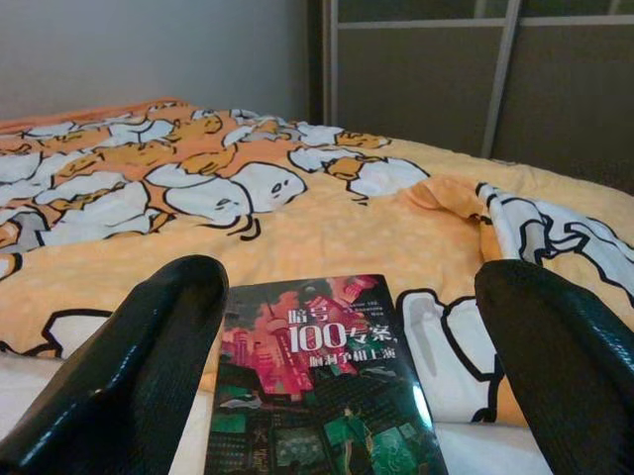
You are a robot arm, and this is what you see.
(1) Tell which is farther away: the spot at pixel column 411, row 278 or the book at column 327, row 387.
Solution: the spot at pixel column 411, row 278
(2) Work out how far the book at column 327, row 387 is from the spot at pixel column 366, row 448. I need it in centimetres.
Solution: 4.7 centimetres
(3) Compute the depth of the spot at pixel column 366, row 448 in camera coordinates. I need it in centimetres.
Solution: 23.5 centimetres
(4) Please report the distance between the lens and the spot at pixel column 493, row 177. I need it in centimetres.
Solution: 61.4 centimetres
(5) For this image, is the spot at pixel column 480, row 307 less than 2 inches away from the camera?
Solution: no
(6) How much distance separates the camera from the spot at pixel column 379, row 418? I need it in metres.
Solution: 0.251 metres
